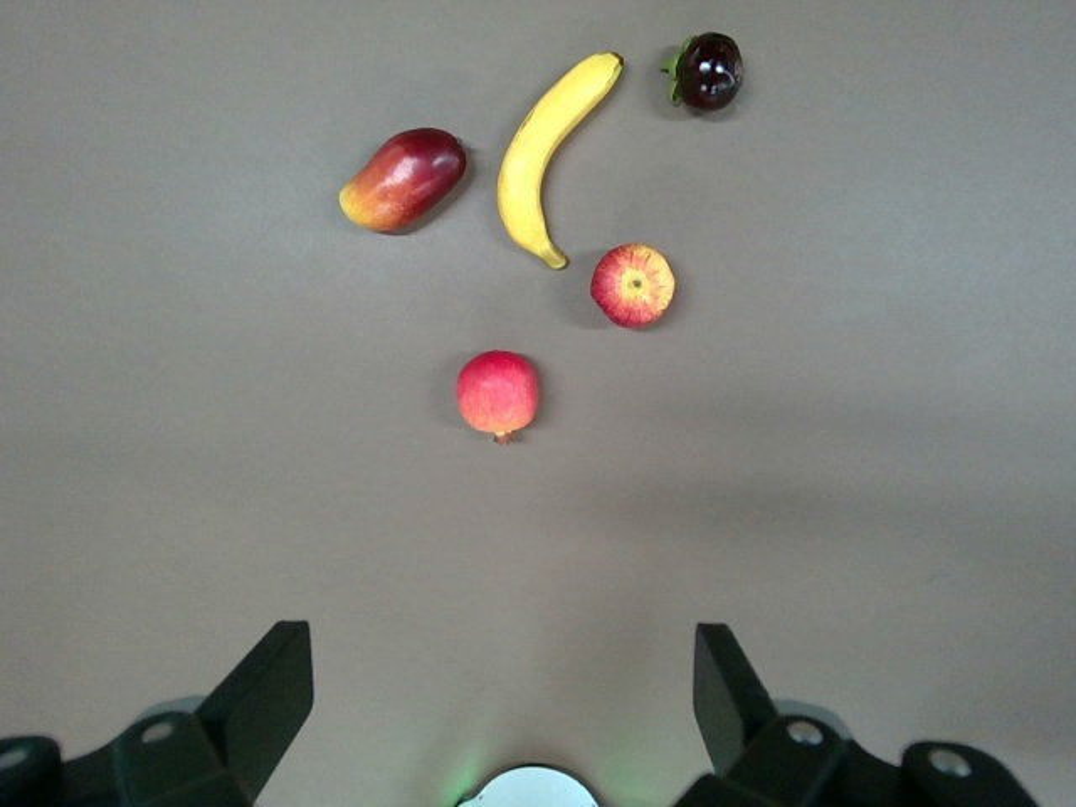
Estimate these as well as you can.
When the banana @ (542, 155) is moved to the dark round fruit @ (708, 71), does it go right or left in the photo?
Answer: Right.
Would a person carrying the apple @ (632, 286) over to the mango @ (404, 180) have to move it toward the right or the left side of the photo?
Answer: Left.
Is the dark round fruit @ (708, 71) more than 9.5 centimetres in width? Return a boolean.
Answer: False
